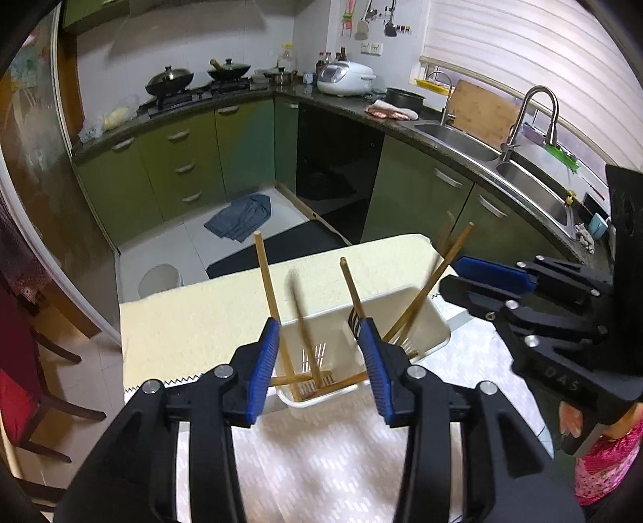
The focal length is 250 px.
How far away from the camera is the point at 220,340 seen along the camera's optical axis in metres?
0.322

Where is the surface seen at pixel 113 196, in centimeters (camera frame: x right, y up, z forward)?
(-122.0, 40.4, 104.6)

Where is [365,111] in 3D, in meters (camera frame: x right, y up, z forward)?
(0.202, 0.673, 0.926)

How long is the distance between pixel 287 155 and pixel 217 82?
774mm

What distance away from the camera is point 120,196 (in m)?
1.075

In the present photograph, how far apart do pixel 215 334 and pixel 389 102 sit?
4.041 ft

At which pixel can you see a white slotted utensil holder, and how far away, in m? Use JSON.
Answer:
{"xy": [432, 334], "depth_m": 0.196}

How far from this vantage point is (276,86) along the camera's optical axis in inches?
52.84

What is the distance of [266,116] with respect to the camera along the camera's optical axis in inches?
54.06

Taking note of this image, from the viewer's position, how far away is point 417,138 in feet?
2.467

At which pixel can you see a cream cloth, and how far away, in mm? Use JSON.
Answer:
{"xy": [181, 322], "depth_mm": 332}

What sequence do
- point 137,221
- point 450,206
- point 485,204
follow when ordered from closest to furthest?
point 485,204, point 450,206, point 137,221

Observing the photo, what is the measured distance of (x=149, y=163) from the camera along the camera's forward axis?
108.7 cm

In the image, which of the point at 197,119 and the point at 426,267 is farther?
the point at 197,119

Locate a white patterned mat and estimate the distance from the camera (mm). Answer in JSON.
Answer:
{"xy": [321, 462], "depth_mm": 224}

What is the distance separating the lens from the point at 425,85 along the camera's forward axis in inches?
41.18

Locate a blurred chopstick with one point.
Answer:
(299, 314)

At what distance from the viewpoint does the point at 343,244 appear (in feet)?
4.770

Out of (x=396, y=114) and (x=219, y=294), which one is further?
(x=396, y=114)

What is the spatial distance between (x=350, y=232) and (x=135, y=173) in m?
1.316

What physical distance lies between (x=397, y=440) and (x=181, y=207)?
1.691 metres

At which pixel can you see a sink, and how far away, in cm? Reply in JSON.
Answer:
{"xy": [518, 172], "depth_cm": 74.0}
